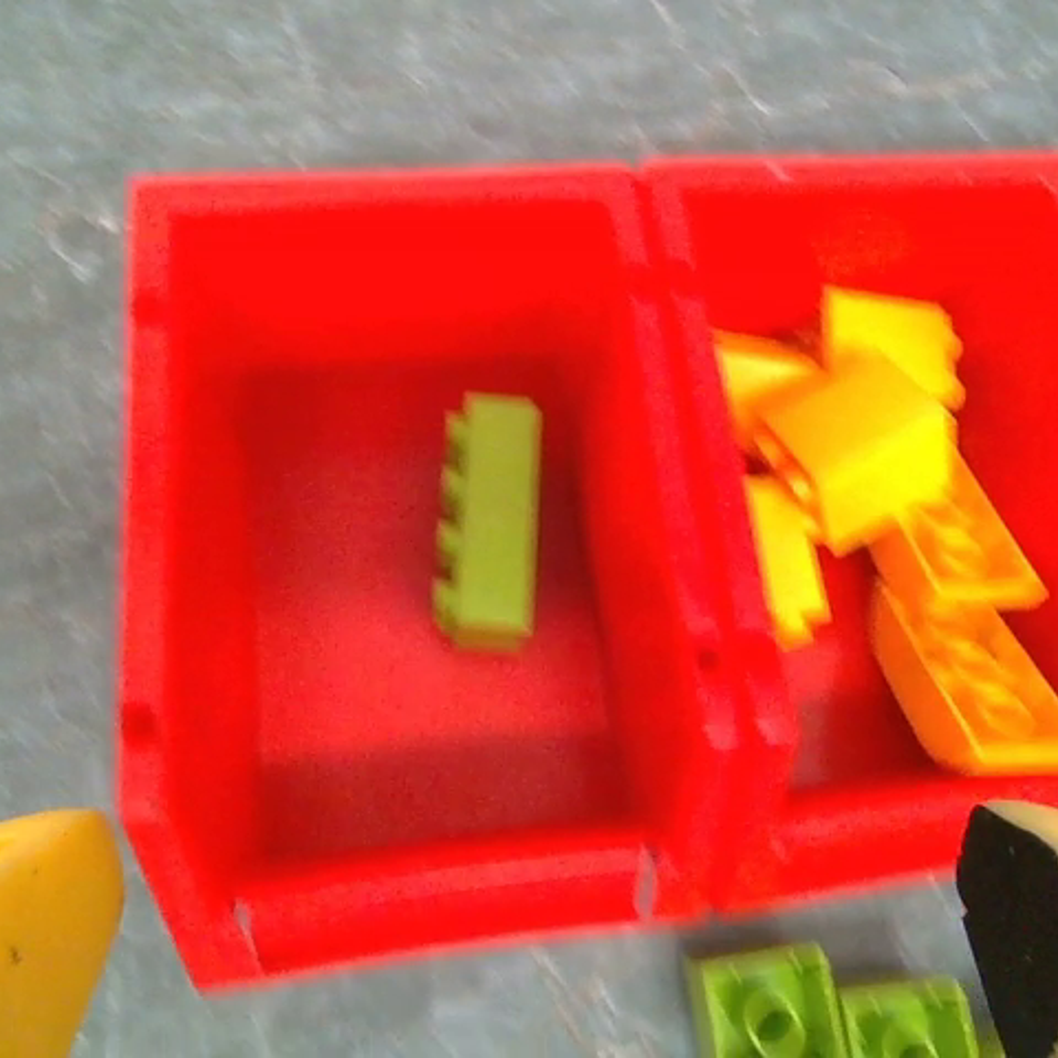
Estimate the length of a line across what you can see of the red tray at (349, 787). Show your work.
True size ~ 18.1 cm
Edges: (666, 161), (691, 913)
Size in the image = sqrt((691 - 666)**2 + (913 - 161)**2) = 752 px
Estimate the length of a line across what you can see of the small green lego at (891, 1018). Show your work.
True size ~ 3.2 cm
Edges: (843, 1018), (970, 1018)
Size in the image = 970 - 843 = 127 px
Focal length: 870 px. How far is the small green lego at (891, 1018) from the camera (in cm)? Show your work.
Depth = focal length * true size / size in the image = 870 * 3.2 / 127 = 21.9 cm
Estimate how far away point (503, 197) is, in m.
0.205
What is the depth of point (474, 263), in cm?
22.6
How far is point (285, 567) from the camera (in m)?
0.250
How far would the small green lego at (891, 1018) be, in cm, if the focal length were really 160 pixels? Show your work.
Depth = focal length * true size / size in the image = 160 * 3.2 / 127 = 4.0 cm
